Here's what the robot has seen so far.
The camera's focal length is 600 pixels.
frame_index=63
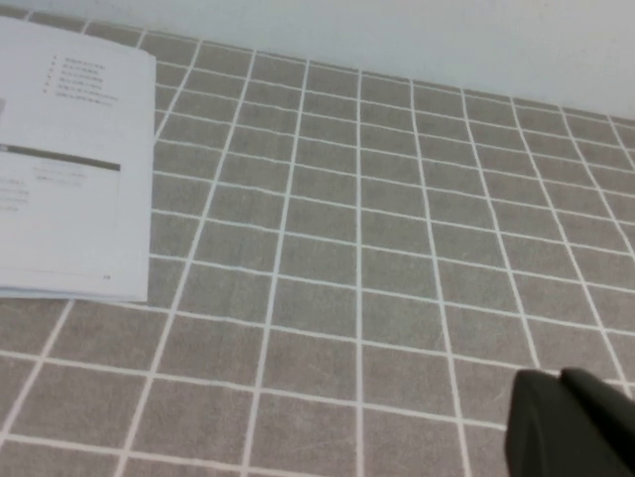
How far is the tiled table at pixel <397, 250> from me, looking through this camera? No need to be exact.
Approximately 38 centimetres
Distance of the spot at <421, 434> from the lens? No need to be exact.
Approximately 28 centimetres
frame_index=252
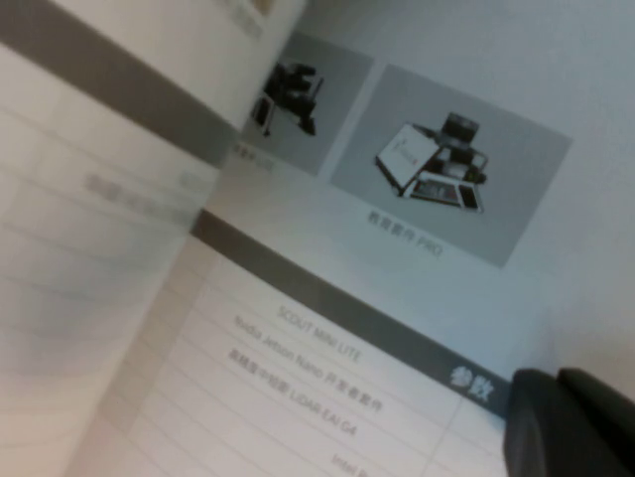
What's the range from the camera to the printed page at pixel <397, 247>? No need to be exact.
Approximately 13 centimetres
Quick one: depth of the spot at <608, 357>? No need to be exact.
Approximately 12 centimetres
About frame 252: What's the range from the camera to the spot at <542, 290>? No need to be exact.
Approximately 12 centimetres
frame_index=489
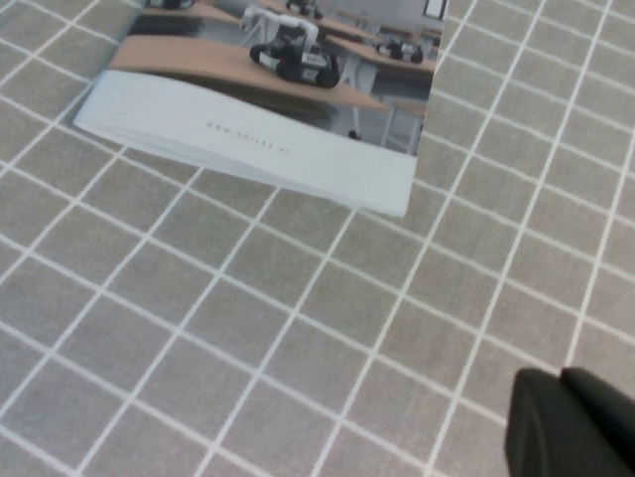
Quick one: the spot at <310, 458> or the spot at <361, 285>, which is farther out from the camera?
The spot at <361, 285>
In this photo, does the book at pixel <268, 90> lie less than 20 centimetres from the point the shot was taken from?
No
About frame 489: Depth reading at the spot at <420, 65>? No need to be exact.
Approximately 43 centimetres
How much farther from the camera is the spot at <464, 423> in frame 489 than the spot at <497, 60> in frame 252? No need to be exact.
18 centimetres
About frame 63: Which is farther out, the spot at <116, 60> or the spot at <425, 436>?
The spot at <116, 60>
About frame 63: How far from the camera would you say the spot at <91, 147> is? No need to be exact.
Approximately 39 centimetres
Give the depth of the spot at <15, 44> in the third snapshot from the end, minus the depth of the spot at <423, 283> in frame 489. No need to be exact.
11 centimetres
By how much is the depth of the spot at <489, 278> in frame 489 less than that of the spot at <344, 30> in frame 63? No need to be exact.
18 centimetres
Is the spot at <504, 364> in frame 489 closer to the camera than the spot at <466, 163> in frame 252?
No
